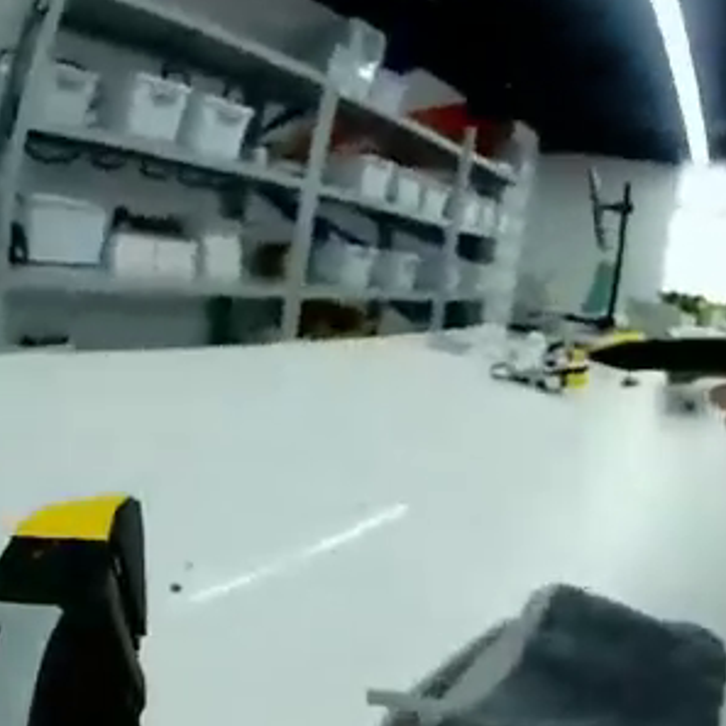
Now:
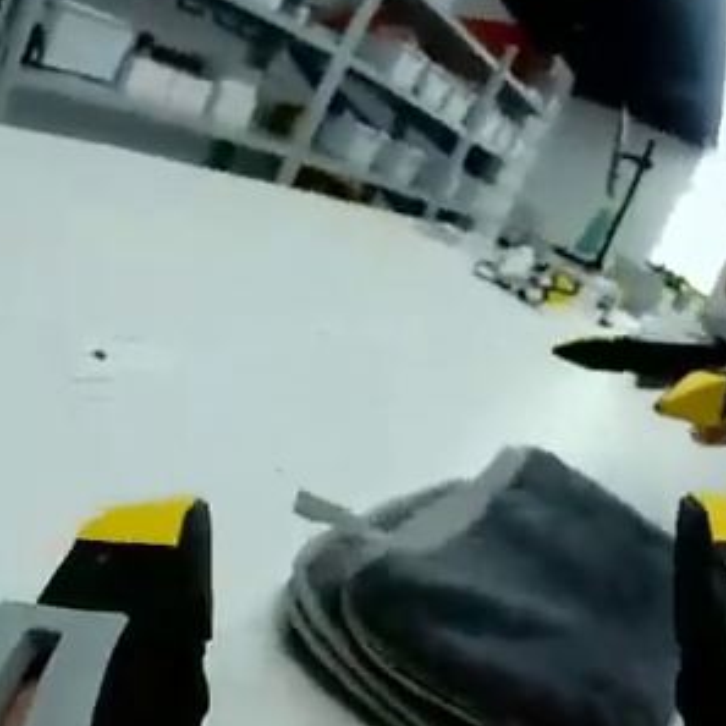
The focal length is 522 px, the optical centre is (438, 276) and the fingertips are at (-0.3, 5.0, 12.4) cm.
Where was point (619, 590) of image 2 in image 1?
[649, 695]
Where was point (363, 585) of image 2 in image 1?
out of view
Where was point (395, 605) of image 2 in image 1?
out of view
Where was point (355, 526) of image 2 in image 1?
[418, 707]
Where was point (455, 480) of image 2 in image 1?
[502, 622]
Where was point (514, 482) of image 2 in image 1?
[544, 622]
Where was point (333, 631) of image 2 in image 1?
out of view
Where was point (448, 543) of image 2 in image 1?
[495, 691]
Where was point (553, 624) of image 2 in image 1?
out of view
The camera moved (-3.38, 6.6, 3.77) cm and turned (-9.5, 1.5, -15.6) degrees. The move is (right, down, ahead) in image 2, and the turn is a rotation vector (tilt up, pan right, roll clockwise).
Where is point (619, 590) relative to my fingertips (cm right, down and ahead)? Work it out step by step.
In image 1: (649, 695)
Lens distortion: large, but it mostly cancels out here
With the camera's turn undone = (649, 695) rotated by (9.5, -1.5, 15.6) degrees = (516, 600)
Parallax in x = 516 - 619 = -103 px
Pixels from centre = 516 - 438 = 78 px
Depth = (focal length * move right - pixels from centre * move ahead) / parallax = (522 * (-3.38) - 78 * 3.77) / (-103) = (-1764.36 - 294.06) / (-103) = -2058.42 / (-103) = 20.0 cm
Right of the camera ~ 8.4 cm
Down from the camera ~ 14.7 cm
From the fingertips = (right, down, depth) - fingertips = (8.4, 14.7, 20.0) - (-0.3, 5.0, 12.4) = (8.7, 9.7, 7.6) cm
Is that point where the fingertips would close? no
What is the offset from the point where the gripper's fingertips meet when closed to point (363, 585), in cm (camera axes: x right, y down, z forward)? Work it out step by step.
In image 1: out of view, so can't triangulate
Depth by eye ~ 16.0 cm
Right of the camera ~ -2.7 cm
Down from the camera ~ 11.0 cm
From the fingertips = (right, down, depth) - fingertips = (-2.7, 11.0, 16.0) - (-0.3, 5.0, 12.4) = (-2.4, 6.0, 3.6) cm
Is that point where the fingertips would close? no
